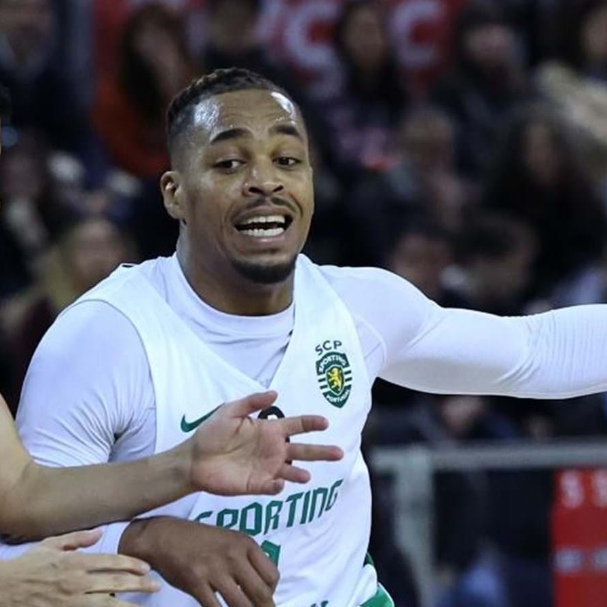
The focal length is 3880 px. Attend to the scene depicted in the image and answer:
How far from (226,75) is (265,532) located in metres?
1.22

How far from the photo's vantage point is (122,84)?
63.5ft

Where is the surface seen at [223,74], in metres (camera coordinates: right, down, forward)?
(-0.19, -0.55, 9.33)

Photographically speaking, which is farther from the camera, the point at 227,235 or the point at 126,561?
the point at 227,235

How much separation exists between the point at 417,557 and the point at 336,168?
4997 mm

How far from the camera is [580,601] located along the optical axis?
14636 mm

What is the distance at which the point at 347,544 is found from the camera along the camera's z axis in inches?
355

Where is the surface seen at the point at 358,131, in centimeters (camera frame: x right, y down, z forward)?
(29, -90, 2033)

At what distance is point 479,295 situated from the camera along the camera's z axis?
1821cm

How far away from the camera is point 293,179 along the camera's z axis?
8.92 m

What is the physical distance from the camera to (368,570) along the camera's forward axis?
9281mm

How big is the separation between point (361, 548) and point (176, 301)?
73 cm

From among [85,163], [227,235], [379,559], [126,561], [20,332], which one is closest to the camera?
[126,561]

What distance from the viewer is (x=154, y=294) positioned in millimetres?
9108

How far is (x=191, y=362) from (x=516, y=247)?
9.76 metres

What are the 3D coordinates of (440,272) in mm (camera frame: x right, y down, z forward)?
(616, -139, 17487)

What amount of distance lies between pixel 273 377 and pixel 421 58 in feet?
39.6

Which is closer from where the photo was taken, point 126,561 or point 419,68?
point 126,561

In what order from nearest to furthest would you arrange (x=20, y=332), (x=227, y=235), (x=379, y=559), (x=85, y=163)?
(x=227, y=235) → (x=379, y=559) → (x=20, y=332) → (x=85, y=163)

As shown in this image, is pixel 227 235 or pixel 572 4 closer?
pixel 227 235

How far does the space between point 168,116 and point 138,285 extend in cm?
55

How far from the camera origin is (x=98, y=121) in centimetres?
1954

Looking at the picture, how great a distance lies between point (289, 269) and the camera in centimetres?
891
